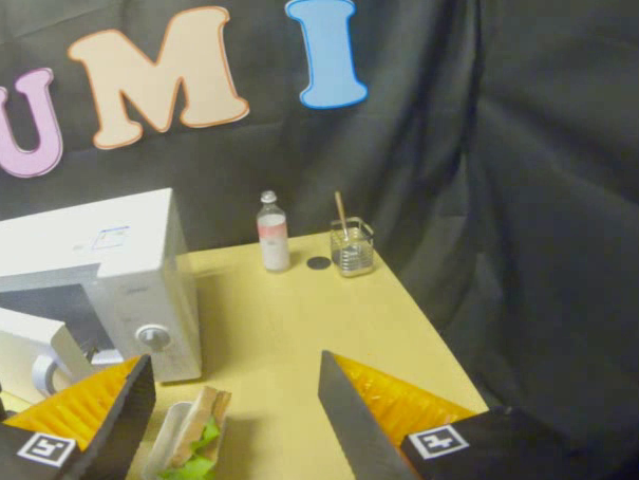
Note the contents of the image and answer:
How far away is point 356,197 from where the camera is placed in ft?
2.714

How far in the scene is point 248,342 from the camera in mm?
543

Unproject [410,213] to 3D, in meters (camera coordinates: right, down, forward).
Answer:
(0.253, -0.079, 0.904)

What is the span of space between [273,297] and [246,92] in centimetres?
48.5

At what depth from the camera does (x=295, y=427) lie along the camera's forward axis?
1.274ft

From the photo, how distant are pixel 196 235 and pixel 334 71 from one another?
549 millimetres

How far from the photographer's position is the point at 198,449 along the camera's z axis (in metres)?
0.253

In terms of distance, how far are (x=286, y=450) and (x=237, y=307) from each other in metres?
0.343

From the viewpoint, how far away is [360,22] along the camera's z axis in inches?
23.47

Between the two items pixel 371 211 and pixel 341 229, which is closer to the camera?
pixel 341 229

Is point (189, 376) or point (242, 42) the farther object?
point (242, 42)

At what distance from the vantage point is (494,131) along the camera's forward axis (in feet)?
2.354

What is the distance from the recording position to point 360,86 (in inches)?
26.89

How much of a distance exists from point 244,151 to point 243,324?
1.365 feet

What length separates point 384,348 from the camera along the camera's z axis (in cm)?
52.4

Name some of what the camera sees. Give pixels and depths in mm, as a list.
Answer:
- white microwave (107, 264): 326 mm
- small bottle (275, 229): 687 mm
- wooden table (285, 328): 576 mm
- sandwich (199, 440): 259 mm
- stick (340, 209): 743 mm

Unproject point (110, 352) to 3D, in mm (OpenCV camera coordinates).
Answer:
(-317, 213, 432)

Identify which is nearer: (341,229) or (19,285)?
(19,285)
